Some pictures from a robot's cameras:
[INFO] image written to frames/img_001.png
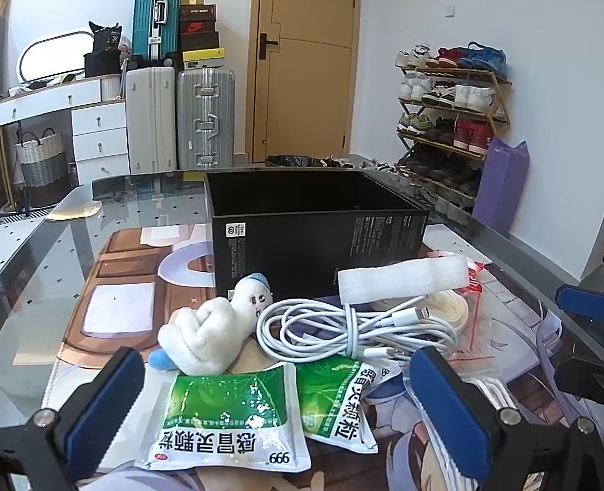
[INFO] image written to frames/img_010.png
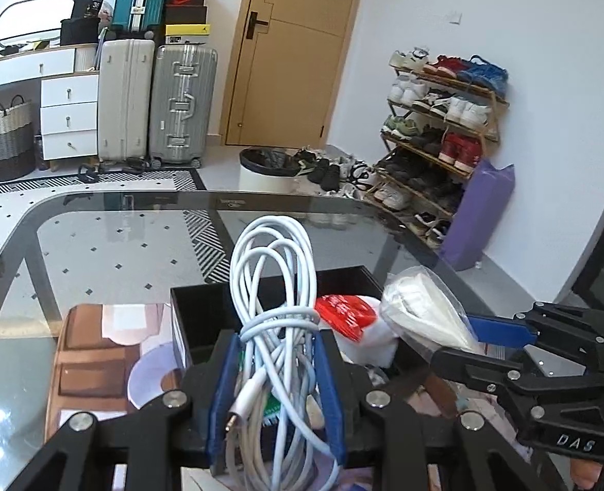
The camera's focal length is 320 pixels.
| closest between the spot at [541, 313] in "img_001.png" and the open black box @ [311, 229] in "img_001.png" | open black box @ [311, 229] in "img_001.png" |
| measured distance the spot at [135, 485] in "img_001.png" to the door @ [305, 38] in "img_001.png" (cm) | 271 |
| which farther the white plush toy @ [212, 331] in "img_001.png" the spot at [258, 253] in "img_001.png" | spot at [258, 253] in "img_001.png" |
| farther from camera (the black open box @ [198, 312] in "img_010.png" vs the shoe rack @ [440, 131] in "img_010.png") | shoe rack |
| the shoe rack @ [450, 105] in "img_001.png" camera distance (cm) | 140 |
